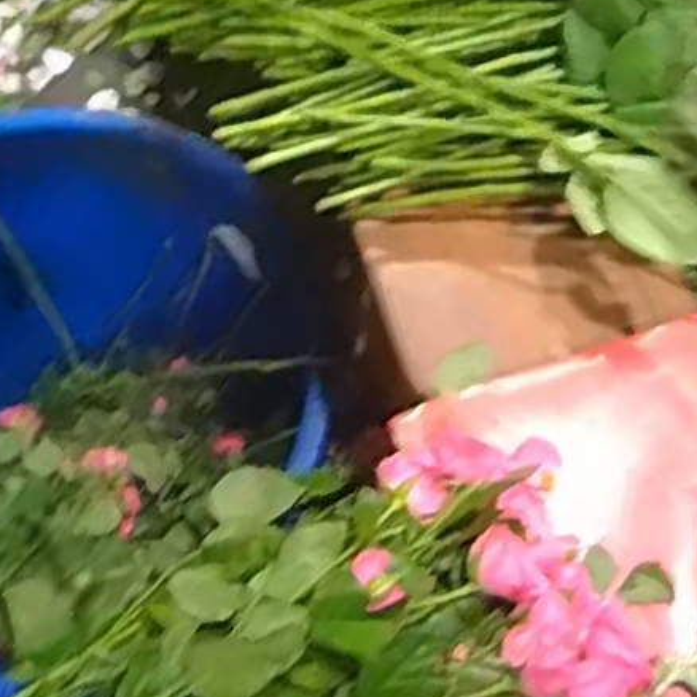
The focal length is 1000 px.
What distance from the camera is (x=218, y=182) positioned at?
3.321 ft

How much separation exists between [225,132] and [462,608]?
0.287 metres

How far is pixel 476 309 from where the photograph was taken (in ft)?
1.842

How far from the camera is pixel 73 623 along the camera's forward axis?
68.6 cm

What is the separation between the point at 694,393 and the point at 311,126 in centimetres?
25.7

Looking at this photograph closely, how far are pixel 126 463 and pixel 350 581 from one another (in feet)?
2.171

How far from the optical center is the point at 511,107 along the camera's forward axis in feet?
1.783

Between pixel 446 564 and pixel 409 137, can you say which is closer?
pixel 446 564

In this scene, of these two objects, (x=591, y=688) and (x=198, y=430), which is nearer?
(x=591, y=688)

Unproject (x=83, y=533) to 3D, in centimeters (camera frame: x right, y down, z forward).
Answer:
(-24.9, 17.4, 96.7)

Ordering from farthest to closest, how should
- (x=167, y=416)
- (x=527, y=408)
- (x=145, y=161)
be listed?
(x=167, y=416) → (x=145, y=161) → (x=527, y=408)

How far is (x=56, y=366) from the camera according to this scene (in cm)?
115.9

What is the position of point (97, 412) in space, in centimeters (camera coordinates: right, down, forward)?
(-27.5, 7.0, 112.5)

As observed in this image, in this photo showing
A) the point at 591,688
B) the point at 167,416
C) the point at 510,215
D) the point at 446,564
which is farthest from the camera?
the point at 167,416

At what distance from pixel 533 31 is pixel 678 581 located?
0.303 metres

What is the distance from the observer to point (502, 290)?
56.8 centimetres

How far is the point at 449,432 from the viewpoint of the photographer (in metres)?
0.510

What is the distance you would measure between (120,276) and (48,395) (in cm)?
18.9

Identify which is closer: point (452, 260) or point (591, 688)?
point (591, 688)

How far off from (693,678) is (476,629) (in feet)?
0.330

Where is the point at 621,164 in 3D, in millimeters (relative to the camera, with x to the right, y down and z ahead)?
(137, -92, 495)

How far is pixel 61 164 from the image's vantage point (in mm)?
961

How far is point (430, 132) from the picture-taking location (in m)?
0.557
